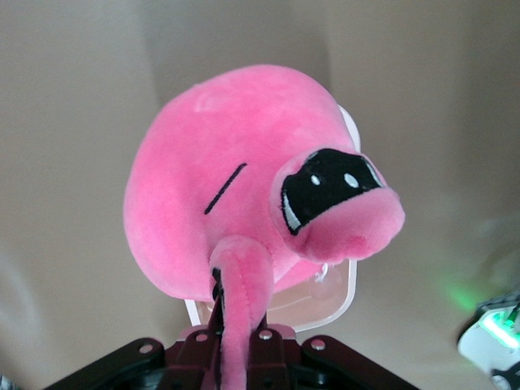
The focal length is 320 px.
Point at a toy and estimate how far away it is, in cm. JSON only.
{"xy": [252, 186], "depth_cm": 15.9}
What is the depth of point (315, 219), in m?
0.133
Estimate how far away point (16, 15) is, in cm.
36.9
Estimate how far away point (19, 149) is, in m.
0.425
